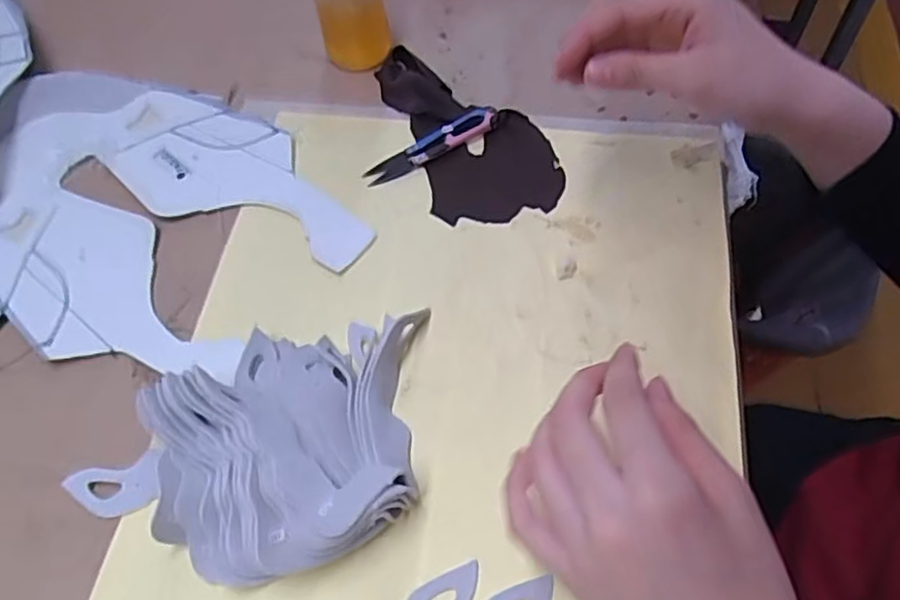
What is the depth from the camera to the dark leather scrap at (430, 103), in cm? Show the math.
Edge pixels: (401, 45), (478, 223)
Physical span parallel to the image plane ≈ 13.6 cm
Apparent span = sqrt((478 - 401)^2 + (223 - 45)^2) = 194 px
Focal length ≈ 670 px
Depth = focal length * physical span / apparent span = 670 * 13.6 / 194 = 47.0 cm
